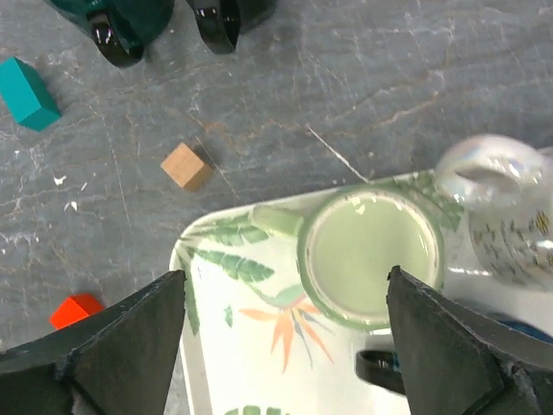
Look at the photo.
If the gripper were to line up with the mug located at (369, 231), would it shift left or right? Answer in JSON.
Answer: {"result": "right"}
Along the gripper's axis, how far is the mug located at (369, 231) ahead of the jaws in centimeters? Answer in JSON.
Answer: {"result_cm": 6.1}
